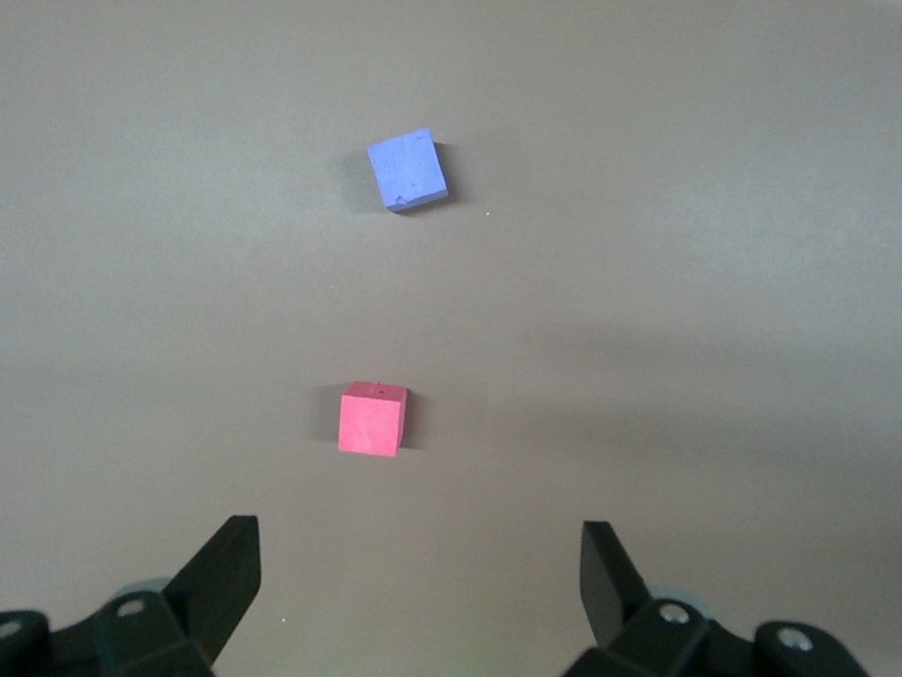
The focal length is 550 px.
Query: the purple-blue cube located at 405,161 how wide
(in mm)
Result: 58 millimeters
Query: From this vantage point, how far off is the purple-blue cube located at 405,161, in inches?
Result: 20.1 inches
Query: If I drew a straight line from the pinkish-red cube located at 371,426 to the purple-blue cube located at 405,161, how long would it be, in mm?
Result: 260 millimeters
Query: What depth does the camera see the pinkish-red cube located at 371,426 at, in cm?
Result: 55.1 centimeters
